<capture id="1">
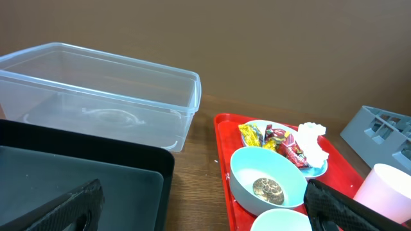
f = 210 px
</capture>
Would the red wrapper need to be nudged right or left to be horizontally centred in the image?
Left.
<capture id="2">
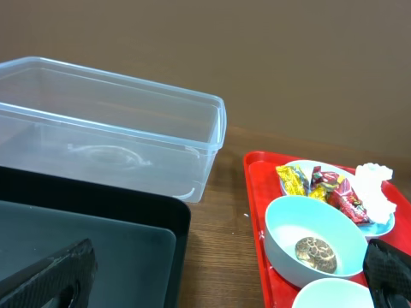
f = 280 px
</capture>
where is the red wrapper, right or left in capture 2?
Right.
